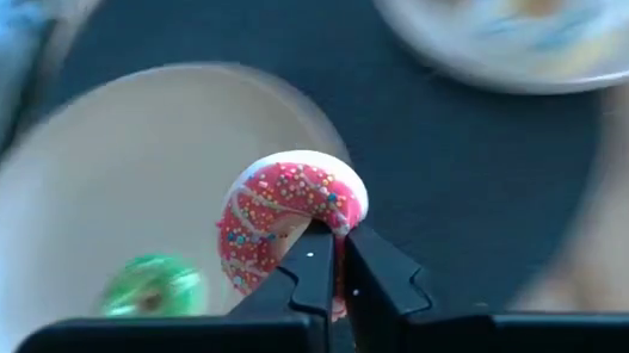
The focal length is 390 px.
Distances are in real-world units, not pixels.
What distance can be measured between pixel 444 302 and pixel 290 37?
234 mm

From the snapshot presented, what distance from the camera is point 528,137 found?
8.44 inches

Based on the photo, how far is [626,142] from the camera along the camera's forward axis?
21.0cm

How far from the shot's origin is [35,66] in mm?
277

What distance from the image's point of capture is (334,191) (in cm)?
9.9

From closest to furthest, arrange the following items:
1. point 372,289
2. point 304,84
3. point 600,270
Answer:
1. point 372,289
2. point 600,270
3. point 304,84

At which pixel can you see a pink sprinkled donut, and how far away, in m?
[288, 217], 0.101 m

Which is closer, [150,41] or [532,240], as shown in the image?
[532,240]

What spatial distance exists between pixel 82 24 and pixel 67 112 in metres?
0.120

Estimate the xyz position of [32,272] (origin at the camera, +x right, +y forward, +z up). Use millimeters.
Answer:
(-141, 189, -48)

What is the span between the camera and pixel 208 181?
21.4 centimetres

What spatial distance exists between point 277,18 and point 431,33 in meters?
0.108

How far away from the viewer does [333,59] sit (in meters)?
0.251

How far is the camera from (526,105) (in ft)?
0.733

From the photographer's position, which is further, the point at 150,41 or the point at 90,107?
the point at 150,41

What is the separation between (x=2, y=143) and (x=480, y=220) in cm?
29.6

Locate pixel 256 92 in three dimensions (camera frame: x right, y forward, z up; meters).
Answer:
(-0.032, 0.211, 0.046)

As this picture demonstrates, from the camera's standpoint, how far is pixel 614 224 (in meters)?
0.192
